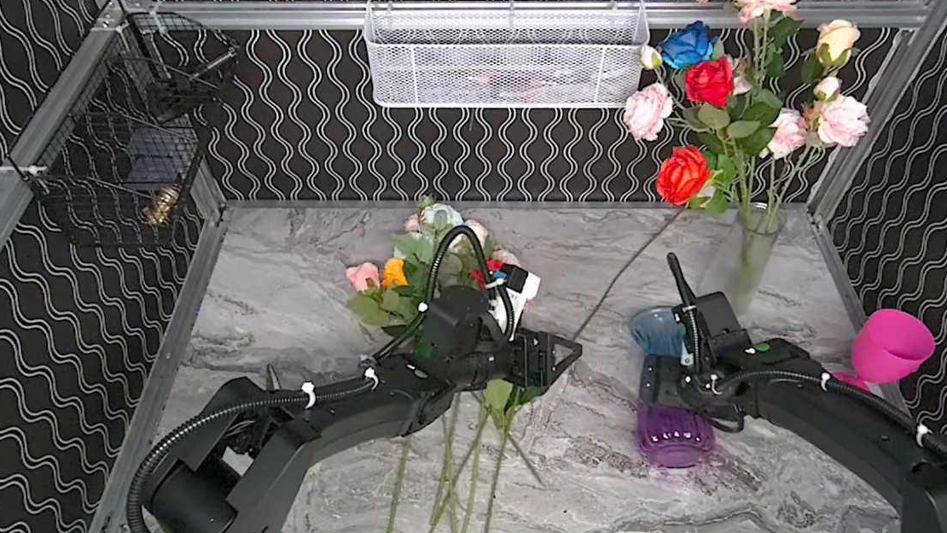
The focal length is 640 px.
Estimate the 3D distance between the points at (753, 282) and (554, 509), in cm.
47.5
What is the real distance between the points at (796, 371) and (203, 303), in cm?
91.3
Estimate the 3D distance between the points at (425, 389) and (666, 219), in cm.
70.9
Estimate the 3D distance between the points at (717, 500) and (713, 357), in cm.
28.8
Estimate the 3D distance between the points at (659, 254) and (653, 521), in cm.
48.0
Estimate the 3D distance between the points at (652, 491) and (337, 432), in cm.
51.8
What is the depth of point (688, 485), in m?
0.892
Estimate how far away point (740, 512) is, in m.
0.866
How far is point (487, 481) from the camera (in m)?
0.893
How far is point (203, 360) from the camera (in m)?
1.012
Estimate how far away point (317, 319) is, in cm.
106.8
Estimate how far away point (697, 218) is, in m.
1.203
